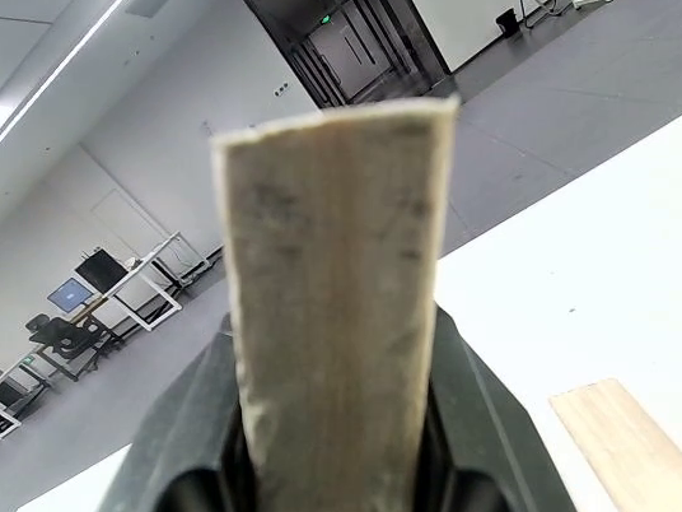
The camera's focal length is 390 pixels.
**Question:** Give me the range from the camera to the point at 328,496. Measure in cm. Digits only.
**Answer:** 6.0

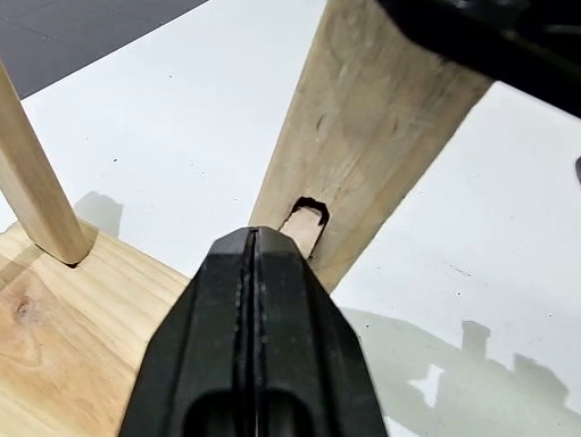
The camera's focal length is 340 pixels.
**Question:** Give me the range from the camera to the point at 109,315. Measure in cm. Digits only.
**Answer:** 18.8

